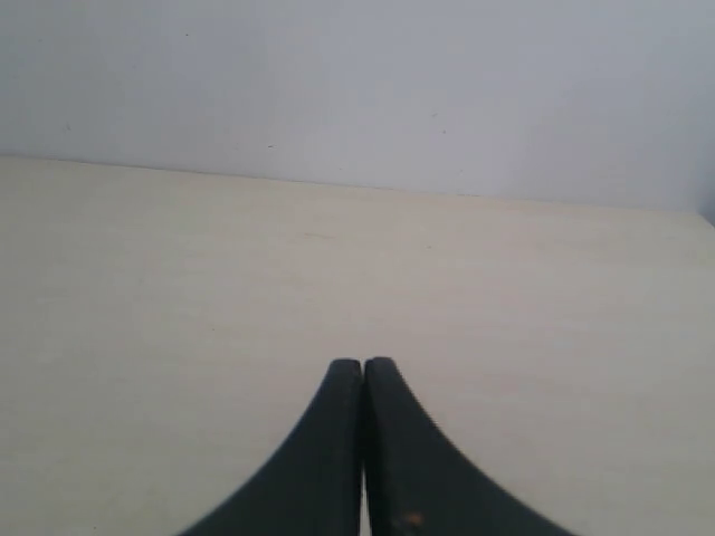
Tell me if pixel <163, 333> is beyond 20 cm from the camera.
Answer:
Yes.
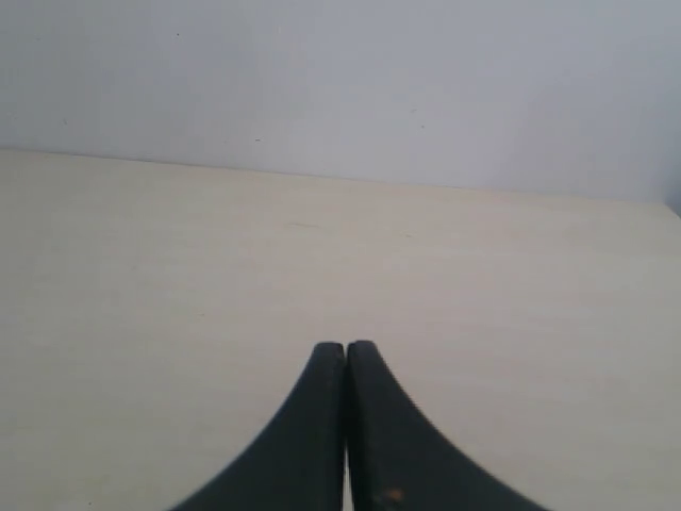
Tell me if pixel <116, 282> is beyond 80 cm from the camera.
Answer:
No.
